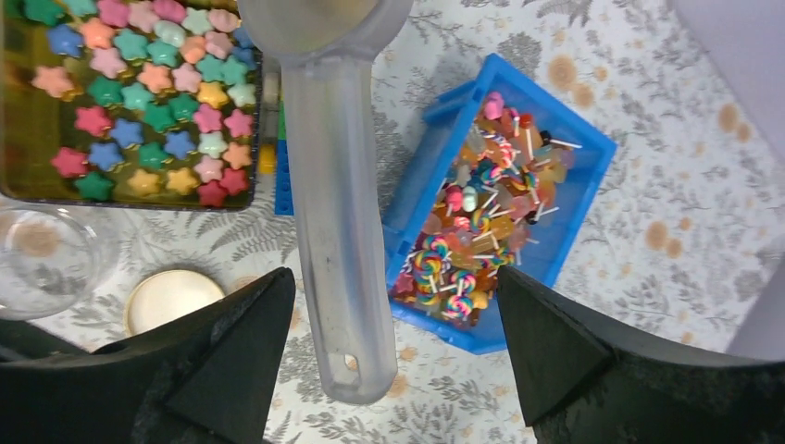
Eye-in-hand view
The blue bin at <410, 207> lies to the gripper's right.
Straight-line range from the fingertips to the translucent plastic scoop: 0.083 m.
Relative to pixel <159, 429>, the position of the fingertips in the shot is higher.
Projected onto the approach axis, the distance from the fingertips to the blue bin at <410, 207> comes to 0.148 m.
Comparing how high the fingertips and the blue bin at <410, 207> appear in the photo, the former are lower.
